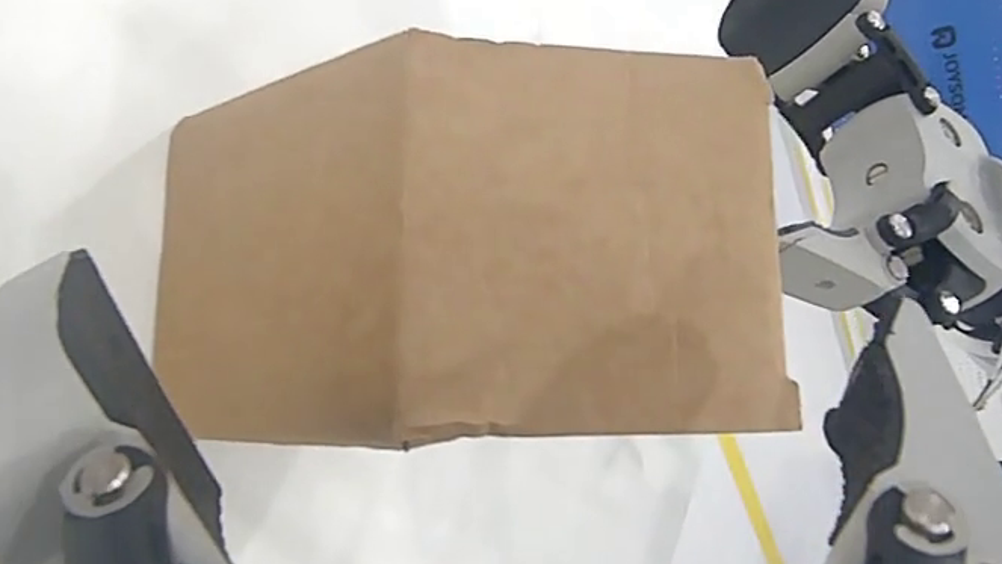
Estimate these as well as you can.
Question: Width of the carton please. Measure in centimetres.
Answer: about 7.7 cm

Question: Estimate the physical length of the carton from the picture. Measure in centimetres.
Answer: about 14.5 cm

